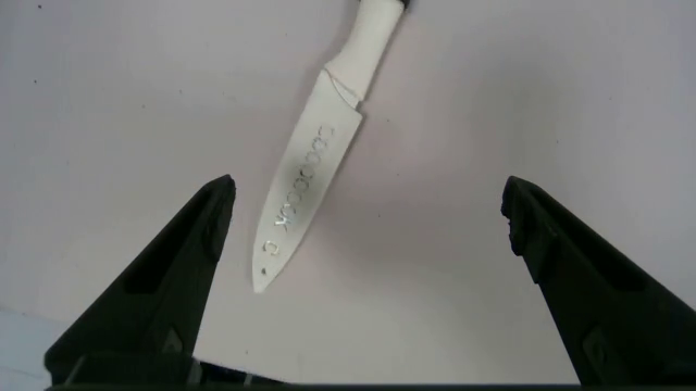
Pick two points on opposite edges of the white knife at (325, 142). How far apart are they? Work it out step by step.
Real span ≈ 2.6 cm
Endpoints: (295, 129), (344, 151)
Span in the image = √((344 - 295)² + (151 - 129)²) = 54 px
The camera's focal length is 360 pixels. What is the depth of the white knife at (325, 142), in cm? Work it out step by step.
Depth = focal length × real span / span in the image = 360 × 2.6 / 54 = 17.3 cm
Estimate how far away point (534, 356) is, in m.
0.196
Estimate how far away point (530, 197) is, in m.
0.106
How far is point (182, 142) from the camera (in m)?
0.174
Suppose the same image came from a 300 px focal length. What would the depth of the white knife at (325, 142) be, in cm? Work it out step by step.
Depth = focal length × real span / span in the image = 300 × 2.6 / 54 = 14.4 cm
